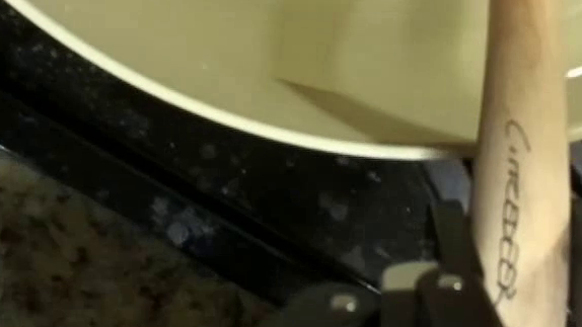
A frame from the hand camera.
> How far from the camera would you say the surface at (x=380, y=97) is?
around 0.216 m
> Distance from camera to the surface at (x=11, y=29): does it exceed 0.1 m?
yes
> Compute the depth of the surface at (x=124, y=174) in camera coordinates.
around 0.250 m
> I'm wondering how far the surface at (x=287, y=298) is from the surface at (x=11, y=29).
around 0.124 m
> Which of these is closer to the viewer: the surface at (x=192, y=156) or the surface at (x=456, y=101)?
the surface at (x=456, y=101)
